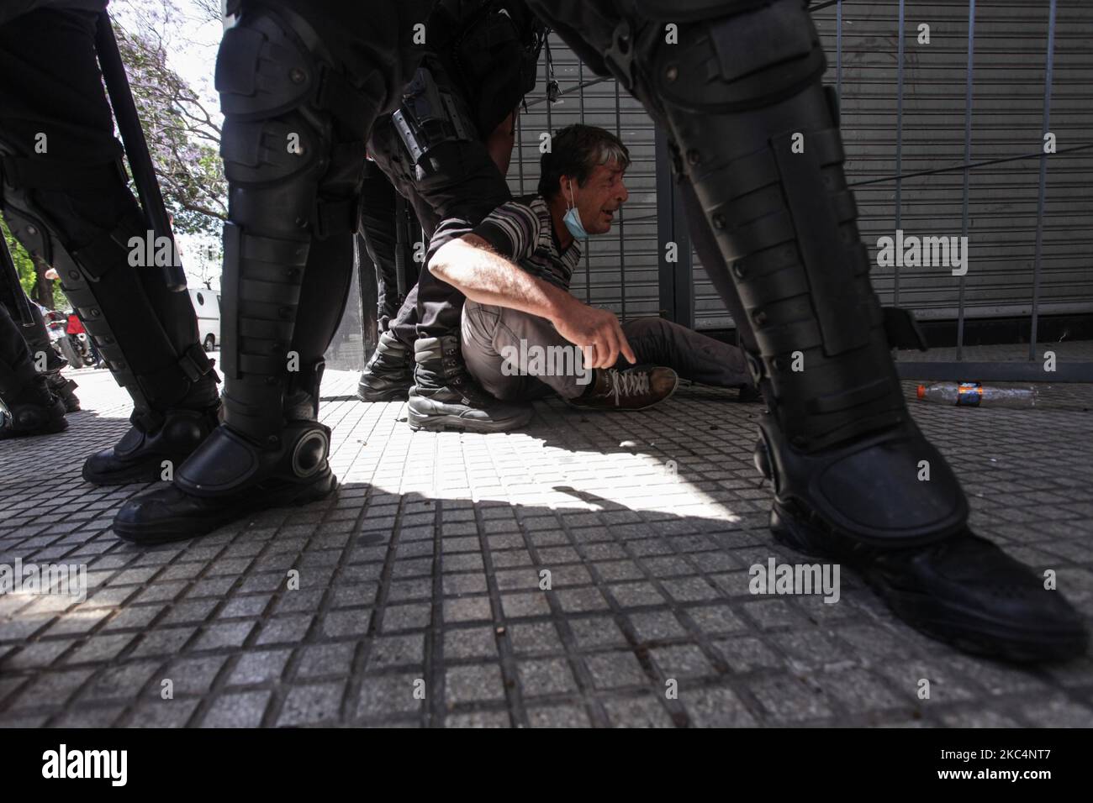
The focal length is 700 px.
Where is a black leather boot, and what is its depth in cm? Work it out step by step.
Location: (152, 447)
Edges: (84, 479), (219, 414)
Size in pixels = √((219 - 84)² + (479 - 414)²) = 150 px
Physical size ≈ 23.3 cm
Distance from the camera = focal length × physical size / size in pixels = 700 × 23.3 / 150 = 108.7 cm
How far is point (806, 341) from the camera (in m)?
0.675
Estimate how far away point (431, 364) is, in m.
1.444
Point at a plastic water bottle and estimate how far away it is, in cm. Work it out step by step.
Location: (977, 395)
Edges: (918, 391), (1035, 398)
Size in pixels = √((1035 - 918)² + (398 - 391)²) = 117 px
Physical size ≈ 24.4 cm
Distance from the camera = focal length × physical size / size in pixels = 700 × 24.4 / 117 = 146.0 cm
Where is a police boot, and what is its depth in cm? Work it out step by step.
Location: (239, 474)
Edges: (123, 537), (326, 426)
Size in pixels = √((326 - 123)² + (537 - 426)²) = 231 px
Physical size ≈ 29.2 cm
Distance from the camera = focal length × physical size / size in pixels = 700 × 29.2 / 231 = 88.5 cm
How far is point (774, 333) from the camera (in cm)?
68.9
